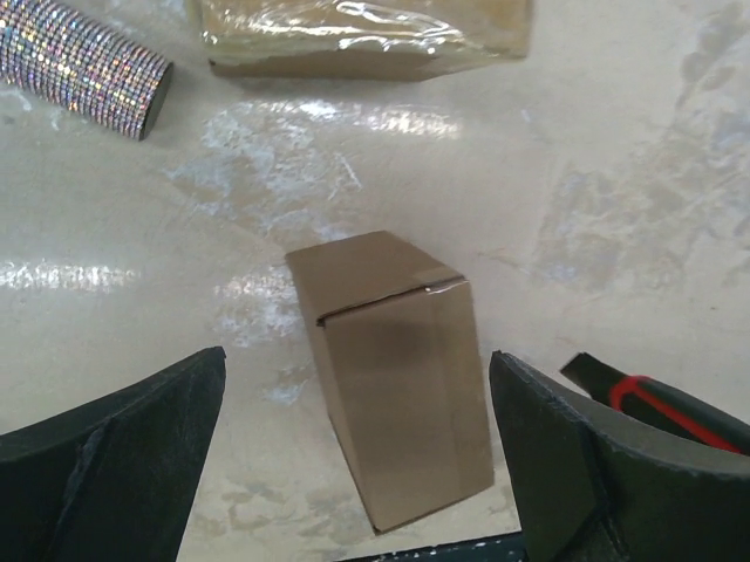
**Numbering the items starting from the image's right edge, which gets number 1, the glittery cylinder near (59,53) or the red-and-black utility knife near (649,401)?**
The red-and-black utility knife

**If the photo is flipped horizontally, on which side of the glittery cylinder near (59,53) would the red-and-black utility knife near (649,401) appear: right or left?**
Left

